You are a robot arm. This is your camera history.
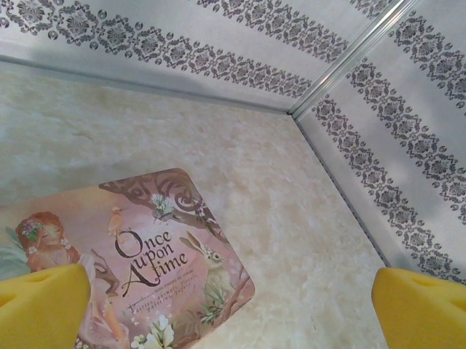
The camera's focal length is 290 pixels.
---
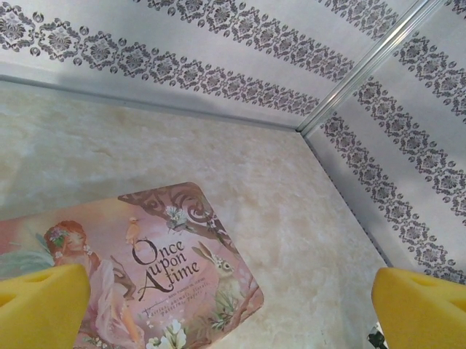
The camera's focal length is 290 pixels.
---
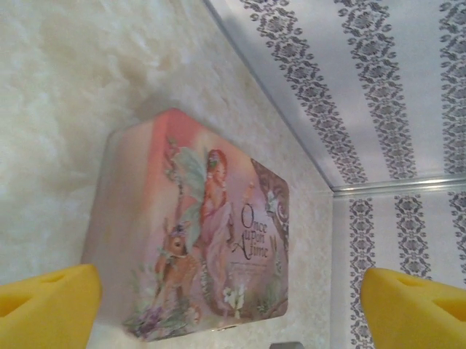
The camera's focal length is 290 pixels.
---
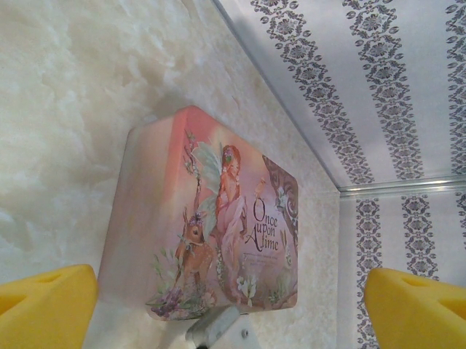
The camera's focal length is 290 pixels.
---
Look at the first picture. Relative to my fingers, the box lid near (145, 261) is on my left.
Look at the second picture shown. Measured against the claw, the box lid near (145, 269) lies left.
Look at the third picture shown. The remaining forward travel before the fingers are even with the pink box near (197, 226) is 13 cm.
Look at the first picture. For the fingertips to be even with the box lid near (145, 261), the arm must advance 14 cm.
